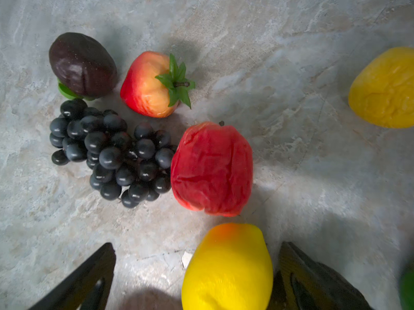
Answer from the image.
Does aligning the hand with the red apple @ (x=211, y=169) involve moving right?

Yes

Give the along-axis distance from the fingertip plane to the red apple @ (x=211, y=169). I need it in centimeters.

4.2 centimeters

